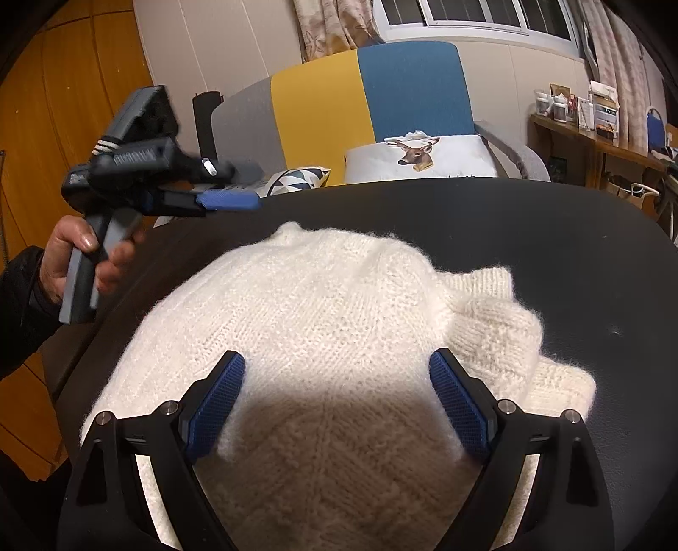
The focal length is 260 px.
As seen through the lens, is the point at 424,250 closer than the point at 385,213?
Yes

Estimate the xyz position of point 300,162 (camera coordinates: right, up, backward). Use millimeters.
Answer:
(-136, 495, -985)

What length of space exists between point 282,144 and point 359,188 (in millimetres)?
747

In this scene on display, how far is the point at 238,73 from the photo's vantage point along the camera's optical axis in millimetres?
984

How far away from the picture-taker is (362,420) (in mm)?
88

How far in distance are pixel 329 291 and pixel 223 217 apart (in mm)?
436

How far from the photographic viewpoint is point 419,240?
9.86 inches

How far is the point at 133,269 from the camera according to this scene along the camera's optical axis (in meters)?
0.456

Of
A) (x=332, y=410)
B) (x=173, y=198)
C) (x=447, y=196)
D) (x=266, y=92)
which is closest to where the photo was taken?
(x=332, y=410)

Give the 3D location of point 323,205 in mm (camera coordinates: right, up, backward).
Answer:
(-15, 118, -383)

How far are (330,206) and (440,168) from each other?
0.457 metres

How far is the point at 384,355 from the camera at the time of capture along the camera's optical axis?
10.8 cm

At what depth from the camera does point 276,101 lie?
872mm

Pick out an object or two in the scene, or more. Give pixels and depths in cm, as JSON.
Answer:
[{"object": "patterned cushion", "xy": [296, 178], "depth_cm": 85.4}, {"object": "black table", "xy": [550, 237], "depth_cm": 20.1}, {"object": "cream knitted sweater", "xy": [322, 313], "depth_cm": 12.8}, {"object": "white deer cushion", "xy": [423, 157], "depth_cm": 66.9}]

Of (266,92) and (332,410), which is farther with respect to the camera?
(266,92)

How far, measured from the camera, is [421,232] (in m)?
0.263

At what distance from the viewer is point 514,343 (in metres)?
0.095

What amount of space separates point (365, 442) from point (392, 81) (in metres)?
1.036
